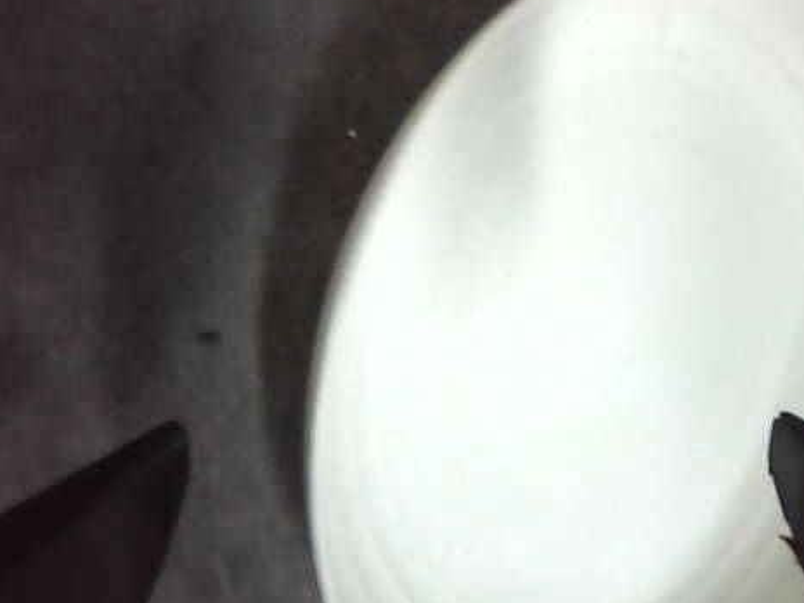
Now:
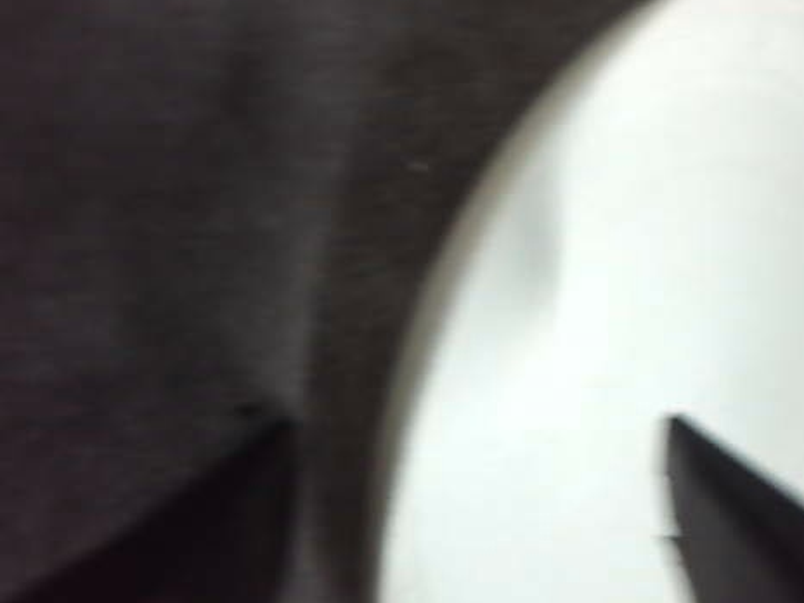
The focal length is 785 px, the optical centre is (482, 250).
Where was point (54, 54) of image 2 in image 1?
[44, 40]
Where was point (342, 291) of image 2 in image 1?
[288, 238]
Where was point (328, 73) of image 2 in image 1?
[270, 55]
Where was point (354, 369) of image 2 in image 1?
[300, 304]
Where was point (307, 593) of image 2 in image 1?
[265, 493]
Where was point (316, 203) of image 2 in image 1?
[263, 163]
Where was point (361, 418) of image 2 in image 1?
[308, 346]
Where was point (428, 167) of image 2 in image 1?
[361, 134]
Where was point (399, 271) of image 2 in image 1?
[338, 222]
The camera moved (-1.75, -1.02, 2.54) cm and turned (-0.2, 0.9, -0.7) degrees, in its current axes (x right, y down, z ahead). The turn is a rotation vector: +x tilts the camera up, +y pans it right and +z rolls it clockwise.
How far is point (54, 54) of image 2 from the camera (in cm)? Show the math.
Match in image 1: (44, 40)
Lens distortion: small
Corrected for the turn = (44, 40) rotated by (0.2, -0.9, 0.7) degrees = (30, 30)
Parallax in x = 30 − 54 = -24 px
Pixels from centre = 30 − 482 = -452 px
Depth = (focal length × move right − pixels from centre × move ahead) / parallax = (785 × (-1.75) − (-452) × 2.54) / (-24) = (-1373.75 − (-1148.08)) / (-24) = -225.67 / (-24) = 9.4 cm
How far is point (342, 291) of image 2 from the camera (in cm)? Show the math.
Match in image 1: (288, 238)
Lens distortion: small
Corrected for the turn = (288, 238) rotated by (0.2, -0.9, 0.7) degrees = (275, 233)
Parallax in x = 275 − 342 = -67 px
Pixels from centre = 275 − 482 = -207 px
Depth = (focal length × move right − pixels from centre × move ahead) / parallax = (785 × (-1.75) − (-207) × 2.54) / (-67) = (-1373.75 − (-525.78)) / (-67) = -847.97 / (-67) = 12.7 cm
